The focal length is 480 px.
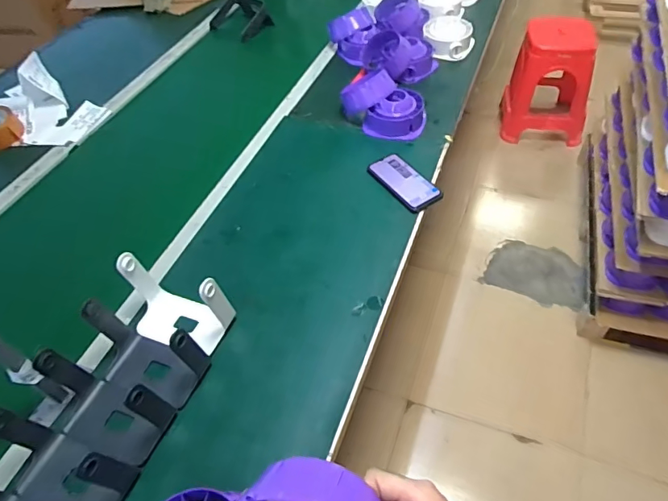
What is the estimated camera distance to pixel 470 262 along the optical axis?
1853mm

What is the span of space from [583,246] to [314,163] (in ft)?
4.249

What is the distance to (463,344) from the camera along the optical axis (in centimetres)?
165.7

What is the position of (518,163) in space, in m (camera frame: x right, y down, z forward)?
(0.861, -0.406, 2.197)

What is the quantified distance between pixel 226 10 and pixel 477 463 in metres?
1.622

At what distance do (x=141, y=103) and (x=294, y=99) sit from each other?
43.7 centimetres

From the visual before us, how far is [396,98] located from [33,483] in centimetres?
96.2

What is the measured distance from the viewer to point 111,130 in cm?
131.0

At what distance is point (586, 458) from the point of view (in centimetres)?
133.3

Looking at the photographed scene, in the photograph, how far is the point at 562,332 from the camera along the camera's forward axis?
1.612 meters

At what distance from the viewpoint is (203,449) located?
2.217 ft

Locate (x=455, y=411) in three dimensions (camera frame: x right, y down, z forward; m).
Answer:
(0.374, 0.493, 1.457)

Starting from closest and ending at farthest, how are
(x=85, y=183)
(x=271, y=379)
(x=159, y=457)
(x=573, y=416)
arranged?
(x=159, y=457)
(x=271, y=379)
(x=85, y=183)
(x=573, y=416)

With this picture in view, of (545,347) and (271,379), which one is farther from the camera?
(545,347)

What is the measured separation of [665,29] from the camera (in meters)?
1.274

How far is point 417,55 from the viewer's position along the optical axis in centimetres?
122.8

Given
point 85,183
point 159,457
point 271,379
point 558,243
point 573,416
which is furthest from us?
point 558,243

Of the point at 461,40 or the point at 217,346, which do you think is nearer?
the point at 217,346

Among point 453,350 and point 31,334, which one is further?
point 453,350

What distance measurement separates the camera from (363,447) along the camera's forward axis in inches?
56.92

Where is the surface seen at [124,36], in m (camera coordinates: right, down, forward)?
(-0.680, -0.698, 1.602)

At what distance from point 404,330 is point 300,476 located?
134.9cm

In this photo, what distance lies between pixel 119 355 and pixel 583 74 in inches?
83.83
